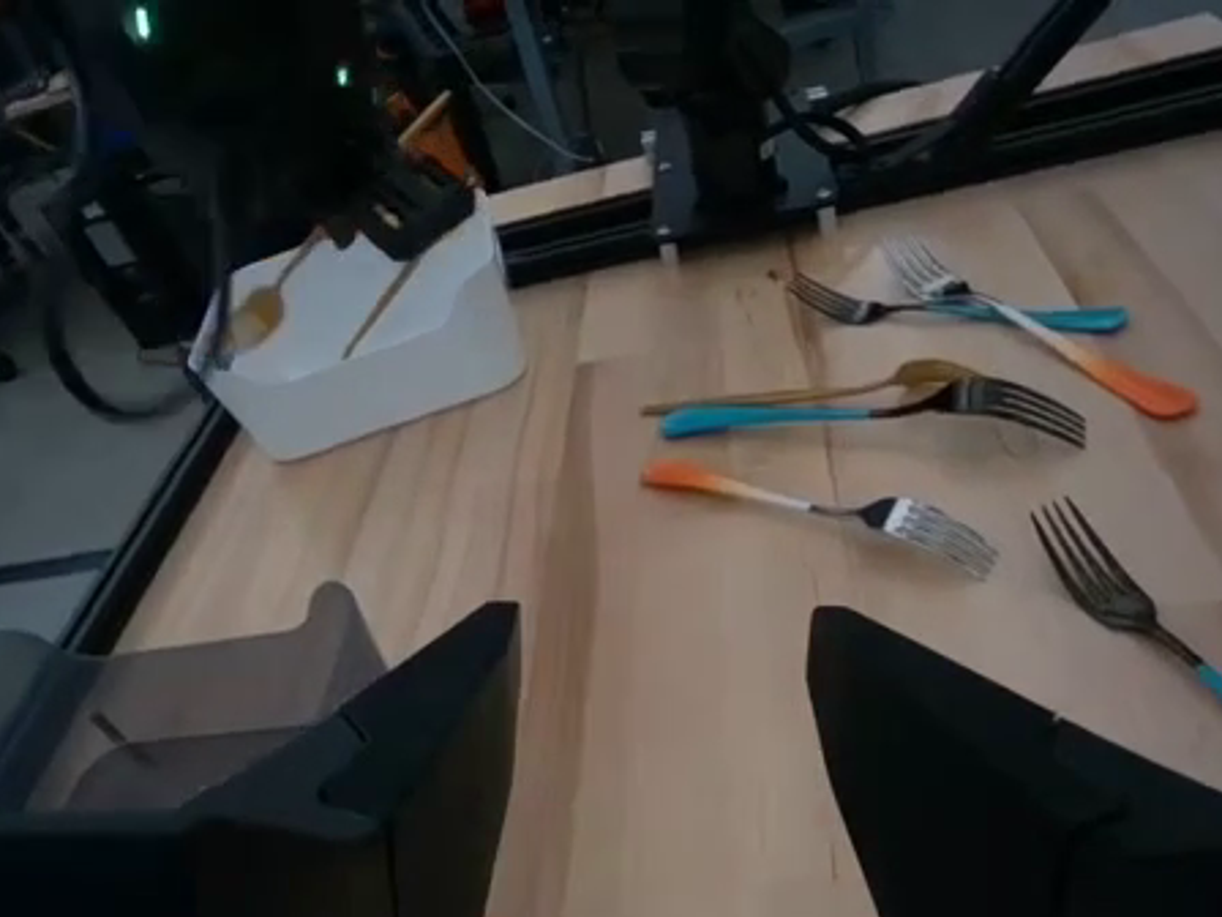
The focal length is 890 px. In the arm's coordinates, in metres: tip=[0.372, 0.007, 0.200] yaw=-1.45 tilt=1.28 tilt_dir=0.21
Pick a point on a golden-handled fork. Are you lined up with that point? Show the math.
Golden-handled fork: at (917, 372)
Going straight down, the gripper lands: below the image
Error right in the image ≈ 0.101 m
Error up in the image ≈ 0.302 m
Image right, in the arm's axes = (cos(yaw), sin(yaw)) = (cos(-1.45), sin(-1.45)) = (0.121, -0.993)
Image up, in the arm's axes = (-sin(yaw), cos(yaw)) = (0.993, 0.121)
Move = error right * image right + error up * image up = 0.101 * (0.121, -0.993) + 0.302 * (0.993, 0.121) = (0.312, -0.064) m
Goal = tip + move = (0.372, 0.007) + (0.312, -0.064) = (0.684, -0.057) m
Distance to move = sqrt(0.312^2 + (-0.064)^2) = 0.318 m
Lined up (within 0.02 m)? 0.318 >= 0.02, so no
